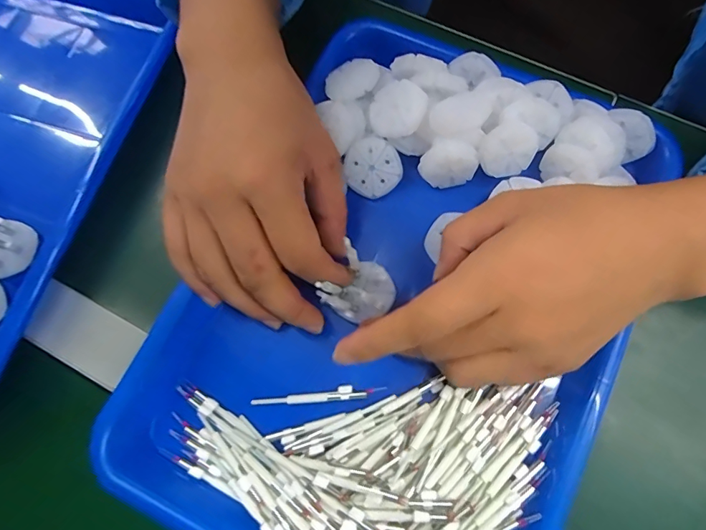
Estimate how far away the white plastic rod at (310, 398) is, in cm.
26.1
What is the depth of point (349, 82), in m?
0.289
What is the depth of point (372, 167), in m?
0.290
